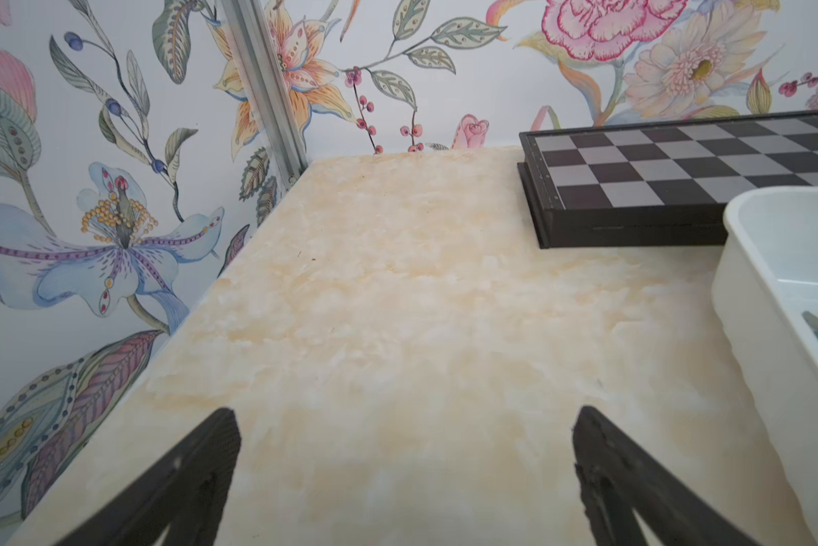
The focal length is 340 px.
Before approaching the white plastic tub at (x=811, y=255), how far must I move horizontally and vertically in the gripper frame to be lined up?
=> right by 0.255 m / down by 0.020 m
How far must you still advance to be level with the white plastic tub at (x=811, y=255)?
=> roughly 0.125 m
